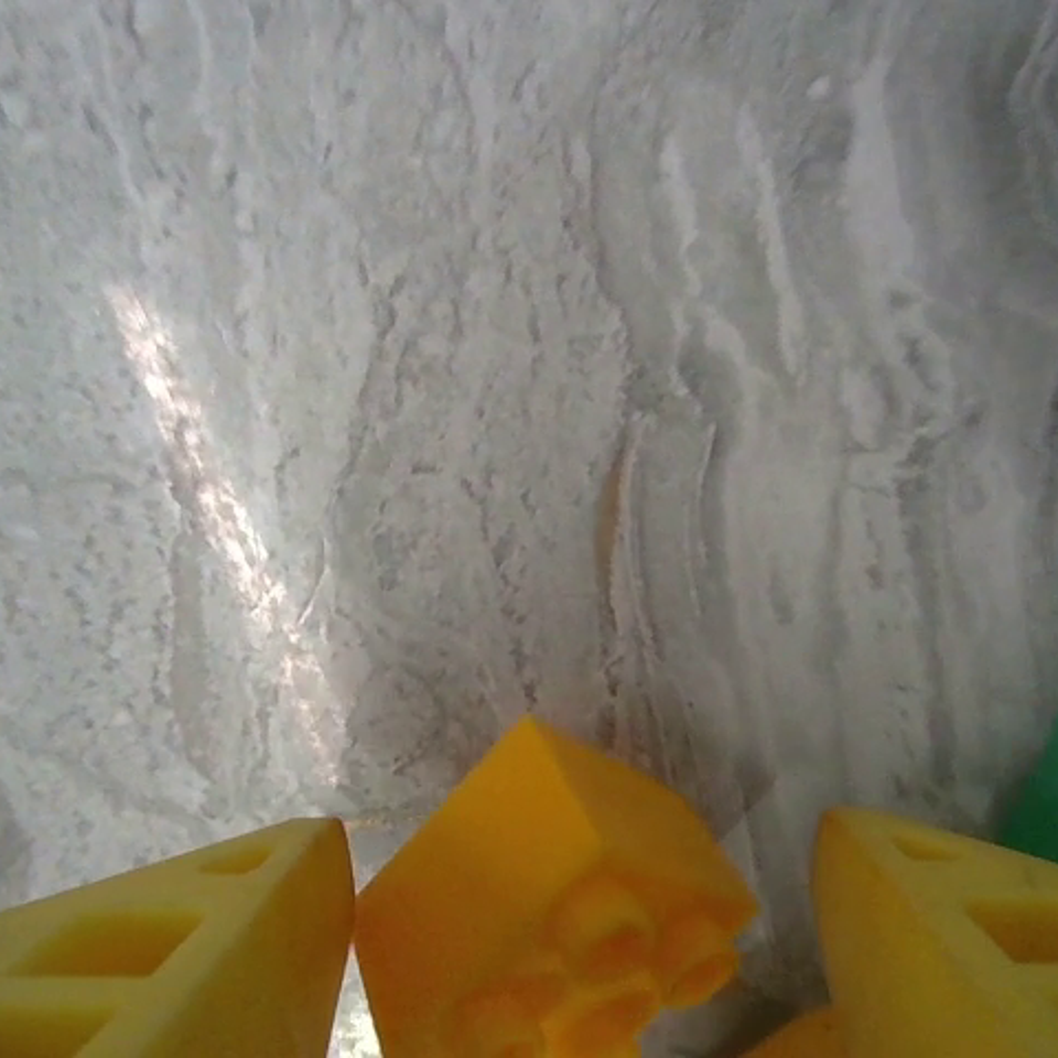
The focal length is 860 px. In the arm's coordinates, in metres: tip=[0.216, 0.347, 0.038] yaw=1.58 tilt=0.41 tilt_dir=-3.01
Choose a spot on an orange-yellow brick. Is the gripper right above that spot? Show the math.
Orange-yellow brick: pixel (538, 915)
Where the gripper would land: (583, 855)
Offset right in the image ~ -0.003 m
Offset up in the image ~ -0.001 m
Image right, in the arm's axes = (cos(yaw), sin(yaw)) = (cos(1.58), sin(1.58)) = (-0.009, 1.000)
Image up, in the arm's axes = (-sin(yaw), cos(yaw)) = (-1.000, -0.009)
Move = offset right * image right + offset up * image up = -0.003 * (-0.009, 1.000) + (-0.001) * (-1.000, -0.009) = (0.001, -0.003) m
Target = tip + move = (0.216, 0.347) + (0.001, -0.003) = (0.217, 0.344) m
Distance to move = sqrt(0.001**2 + (-0.003)**2) = 0.003 m
Lined up (within 0.02 m)? 0.003 < 0.02, so yes
